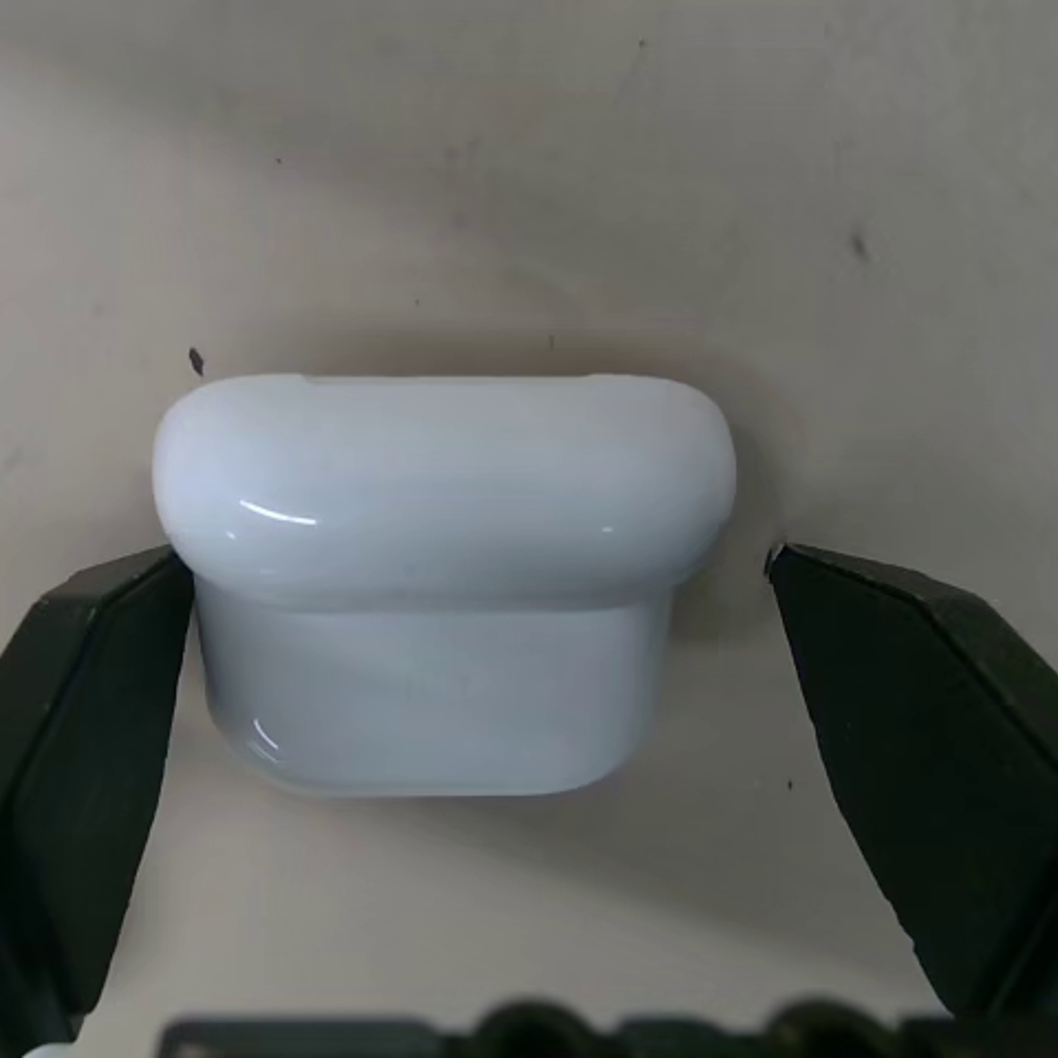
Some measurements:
**Question:** I'd like to know the width of the white case. Measure in inches. Digits only.
**Answer:** 1.8

**Question:** Camera-to-white case range in inches? Digits only.
**Answer:** 3.0

